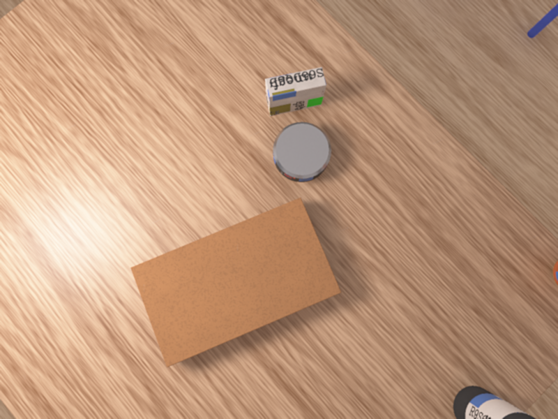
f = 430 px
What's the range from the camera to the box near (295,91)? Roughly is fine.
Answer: 589 mm or so.
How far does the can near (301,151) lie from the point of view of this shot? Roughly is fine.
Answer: Roughly 619 mm.
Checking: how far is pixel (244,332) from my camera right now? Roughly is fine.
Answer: 578 mm.
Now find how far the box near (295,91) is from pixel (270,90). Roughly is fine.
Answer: Looks like 34 mm.
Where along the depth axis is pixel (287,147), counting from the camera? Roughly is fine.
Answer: Maybe 619 mm.
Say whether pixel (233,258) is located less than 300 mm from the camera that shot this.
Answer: No
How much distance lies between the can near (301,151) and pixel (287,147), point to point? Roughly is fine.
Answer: approx 22 mm
